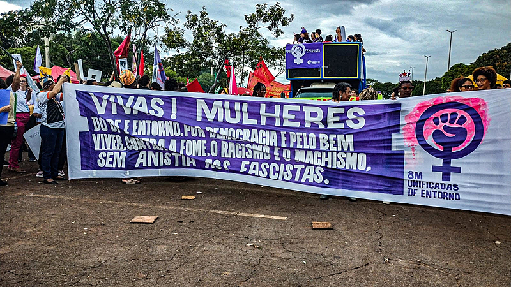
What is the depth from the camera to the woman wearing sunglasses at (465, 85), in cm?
616.0
